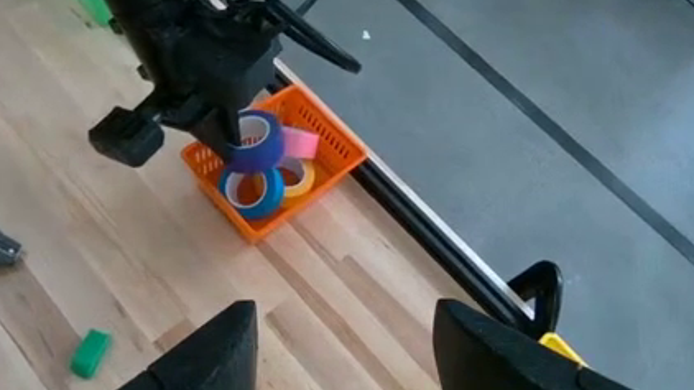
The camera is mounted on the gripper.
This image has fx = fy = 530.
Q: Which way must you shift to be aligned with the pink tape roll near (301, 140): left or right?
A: left
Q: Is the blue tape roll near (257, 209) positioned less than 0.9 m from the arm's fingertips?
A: yep
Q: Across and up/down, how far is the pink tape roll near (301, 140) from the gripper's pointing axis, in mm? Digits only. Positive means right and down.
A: [-13, 49]
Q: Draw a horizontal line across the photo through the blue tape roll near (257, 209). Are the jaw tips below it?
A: yep
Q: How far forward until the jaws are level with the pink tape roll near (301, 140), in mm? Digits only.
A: 442
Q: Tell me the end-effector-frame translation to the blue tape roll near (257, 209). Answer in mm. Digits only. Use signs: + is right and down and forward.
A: [-55, 106, 390]
